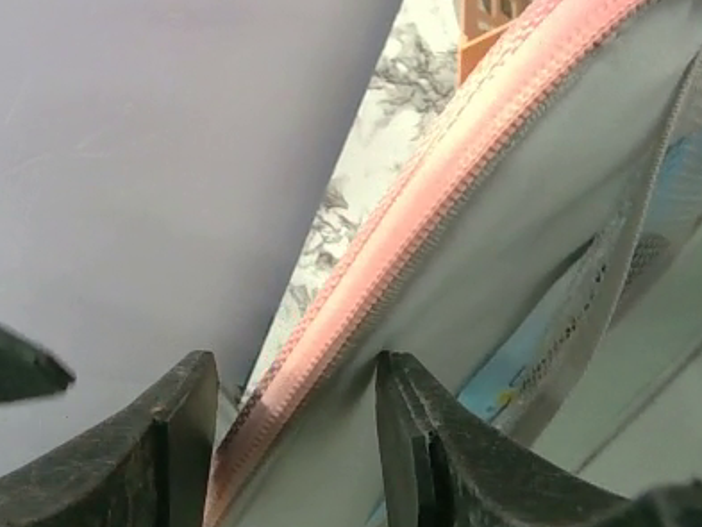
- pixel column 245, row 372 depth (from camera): 733 mm.
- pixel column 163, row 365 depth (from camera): 679 mm.
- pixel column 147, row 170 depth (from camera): 600 mm.
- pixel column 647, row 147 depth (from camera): 146 mm.
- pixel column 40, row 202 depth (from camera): 563 mm.
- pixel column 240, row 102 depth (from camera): 621 mm.
